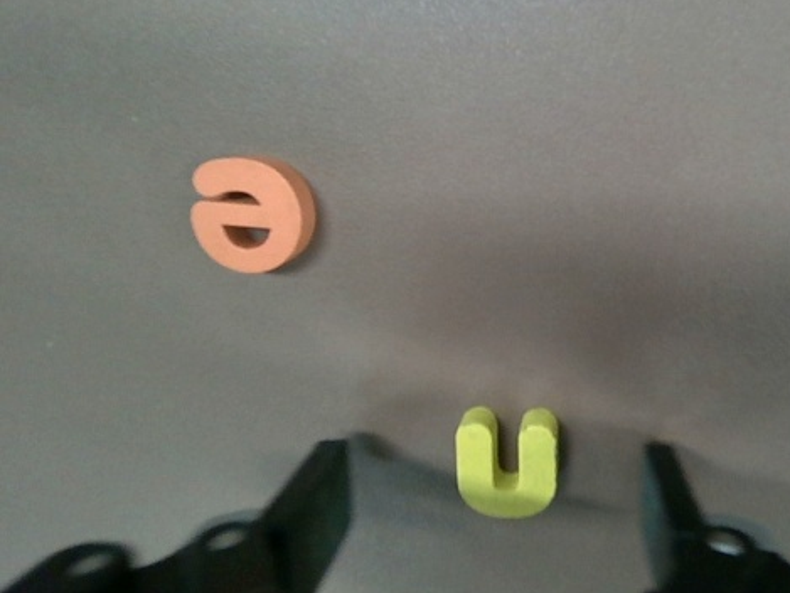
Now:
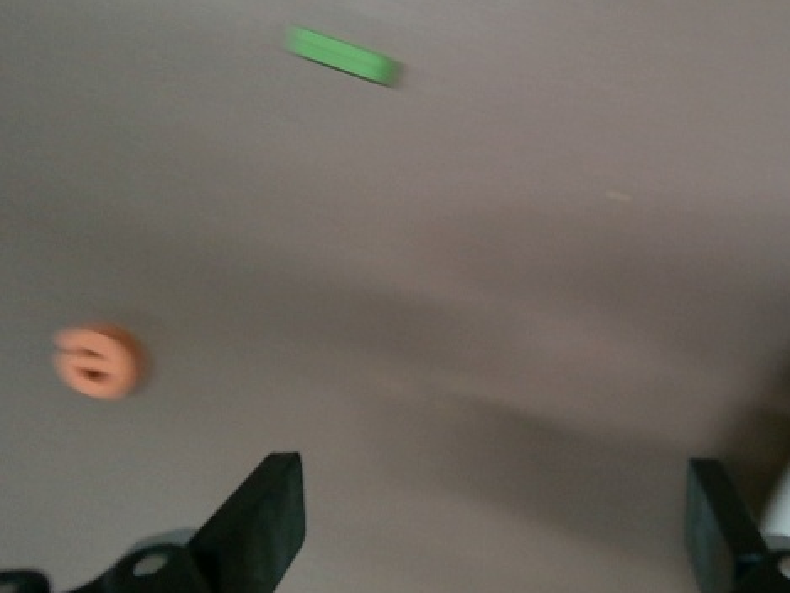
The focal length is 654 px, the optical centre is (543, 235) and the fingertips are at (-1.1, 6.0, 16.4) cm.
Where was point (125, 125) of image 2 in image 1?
out of view
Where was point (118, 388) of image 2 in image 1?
[274, 255]
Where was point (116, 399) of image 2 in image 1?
[267, 273]
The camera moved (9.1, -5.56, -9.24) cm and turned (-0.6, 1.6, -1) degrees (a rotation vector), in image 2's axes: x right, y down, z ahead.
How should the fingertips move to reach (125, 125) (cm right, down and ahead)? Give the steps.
Match in image 1: out of view, so can't triangulate
Estimated depth ≈ 21.9 cm
Right of the camera ≈ -14.2 cm
Down from the camera ≈ -3.7 cm
Offset = (right, down, depth) − fingertips = (-14.2, -3.7, 21.9) − (-1.1, 6.0, 16.4) = (-13.1, -9.7, 5.5) cm
Between the fingers? no
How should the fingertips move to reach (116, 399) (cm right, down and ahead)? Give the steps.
Match in image 1: (267, 273)
Lens distortion: small
With the camera's turn undone = (267, 273) rotated by (0.6, -1.6, 1) degrees = (245, 262)
Disparity in y = 262 − 399 = -137 px
Pixels from centre = 262 − 235 = 27 px
Depth = (focal length × move down − pixels from centre × move ahead) ÷ disparity = (654 × (-5.56) − 27 × (-9.24)) ÷ (-137) = (-3636.24 − (-249.48)) ÷ (-137) = -3386.76 ÷ (-137) = 24.7 cm
Right of the camera ≈ -16.3 cm
Down from the camera ≈ 6.3 cm
Offset = (right, down, depth) − fingertips = (-16.3, 6.3, 24.7) − (-1.1, 6.0, 16.4) = (-15.2, 0.3, 8.3) cm
Between the fingers? no
